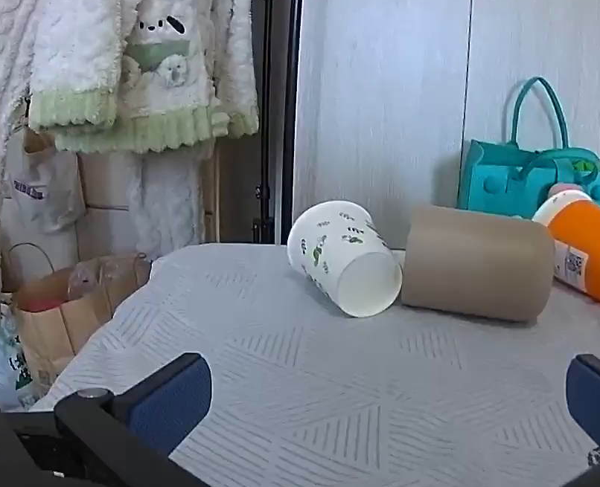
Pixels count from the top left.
Straight-line distance, the spot at <536, 183> to the spot at <546, 26> in cm? A rough figure will do. Reply in plain English. Straight line: 37 centimetres.
What's the camera's distance to the spot at <546, 26> in cm? A rough figure will do. Reply in plain English. It's 97 centimetres away.
Estimate the distance between the camera and the spot at <536, 183>. (Unit: cm) A rough figure will do. Reply in plain English. Around 87 centimetres.
Tell me the distance from the viewpoint to the spot at <306, 446>. (Unit: cm) A rough figure will do. Reply in plain English. Maybe 24 centimetres.
